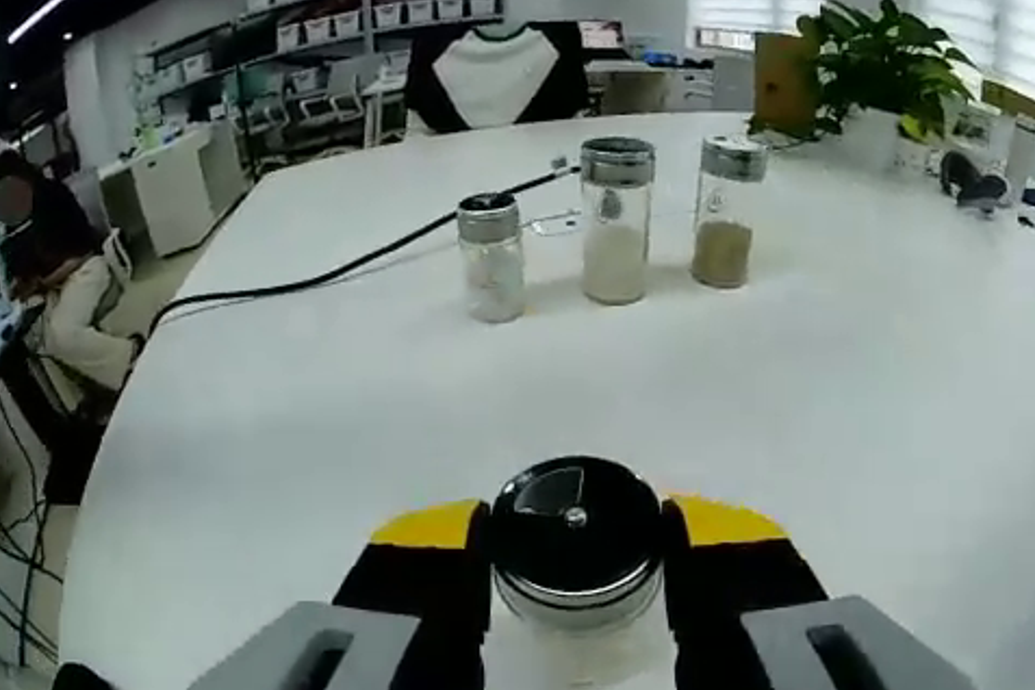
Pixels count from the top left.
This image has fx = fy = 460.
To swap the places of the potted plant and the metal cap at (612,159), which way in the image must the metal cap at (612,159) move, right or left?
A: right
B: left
A
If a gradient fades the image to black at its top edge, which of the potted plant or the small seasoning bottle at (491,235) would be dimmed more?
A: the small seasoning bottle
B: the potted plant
B
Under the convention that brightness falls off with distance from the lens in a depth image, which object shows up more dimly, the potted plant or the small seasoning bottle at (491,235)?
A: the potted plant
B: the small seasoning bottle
A
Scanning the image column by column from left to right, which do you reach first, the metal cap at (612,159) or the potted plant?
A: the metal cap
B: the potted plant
A
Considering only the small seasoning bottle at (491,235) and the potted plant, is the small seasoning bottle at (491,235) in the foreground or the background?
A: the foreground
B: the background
A
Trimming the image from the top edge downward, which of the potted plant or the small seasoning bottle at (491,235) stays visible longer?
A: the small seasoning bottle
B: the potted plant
A
